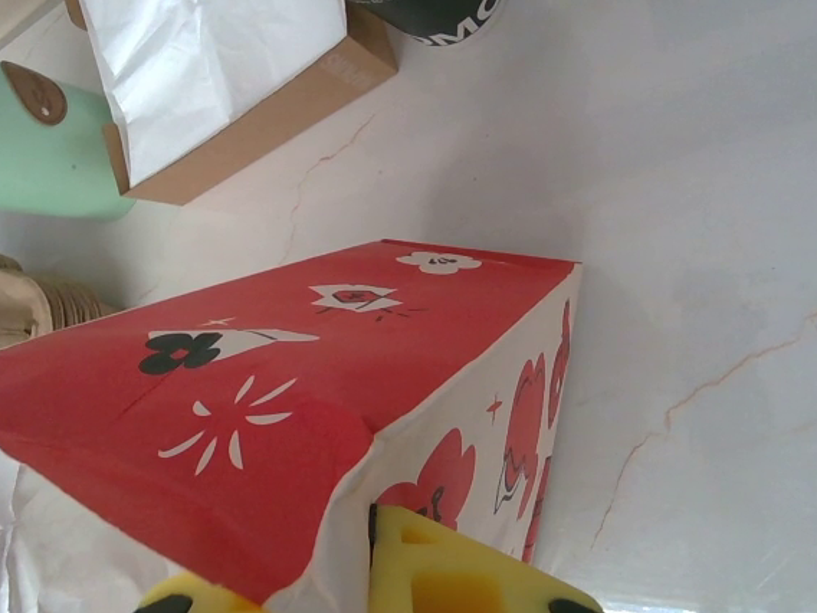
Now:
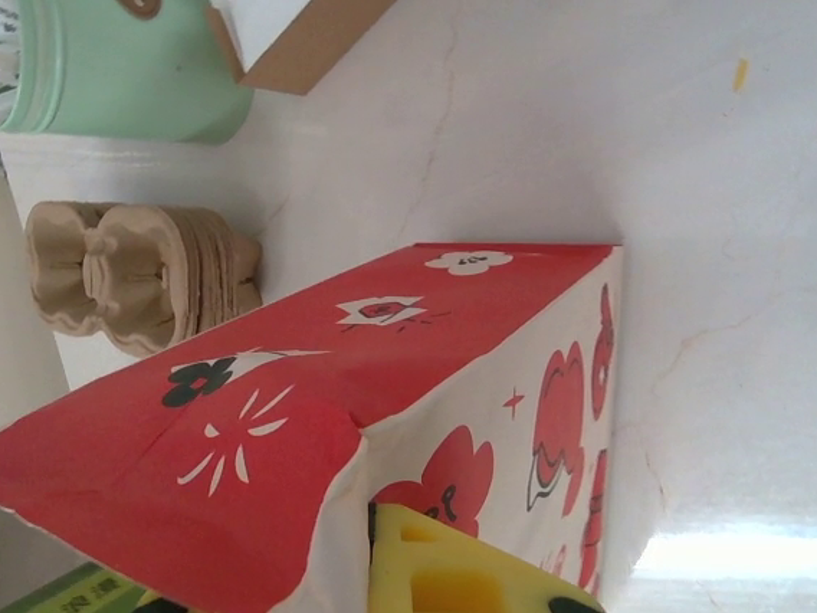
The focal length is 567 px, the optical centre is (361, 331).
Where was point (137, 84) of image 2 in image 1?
[32, 176]
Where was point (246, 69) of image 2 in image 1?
[133, 184]
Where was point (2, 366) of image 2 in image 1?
out of view
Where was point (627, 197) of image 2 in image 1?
hidden
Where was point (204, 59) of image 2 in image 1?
[99, 161]
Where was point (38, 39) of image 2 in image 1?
out of view
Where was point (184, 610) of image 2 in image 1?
on the gripper
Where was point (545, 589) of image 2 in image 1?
on the gripper
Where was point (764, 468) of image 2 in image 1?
hidden
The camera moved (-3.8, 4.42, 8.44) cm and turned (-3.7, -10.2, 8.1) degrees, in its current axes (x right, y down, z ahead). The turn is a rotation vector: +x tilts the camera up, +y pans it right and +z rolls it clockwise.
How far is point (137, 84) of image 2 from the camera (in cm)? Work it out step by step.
Match in image 1: (32, 176)
Lens distortion: small
With the camera's turn undone = (32, 176) rotated by (3.7, 10.2, -8.1) degrees = (132, 189)
Disparity in y = 189 − 84 = 105 px
Pixels from centre = 189 − 331 = -142 px
Depth = (focal length × move down − pixels from centre × move ahead) ÷ disparity = (567 × 4.42 − (-142) × 8.44) ÷ 105 = (2506.14 − (-1198.48)) ÷ 105 = 3704.62 ÷ 105 = 35.3 cm
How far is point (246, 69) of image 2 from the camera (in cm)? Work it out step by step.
Match in image 1: (133, 184)
Lens distortion: small
With the camera's turn undone = (133, 184) rotated by (3.7, 10.2, -8.1) degrees = (221, 179)
Disparity in y = 179 − 69 = 110 px
Pixels from centre = 179 − 331 = -152 px
Depth = (focal length × move down − pixels from centre × move ahead) ÷ disparity = (567 × 4.42 − (-152) × 8.44) ÷ 110 = (2506.14 − (-1282.88)) ÷ 110 = 3789.02 ÷ 110 = 34.4 cm
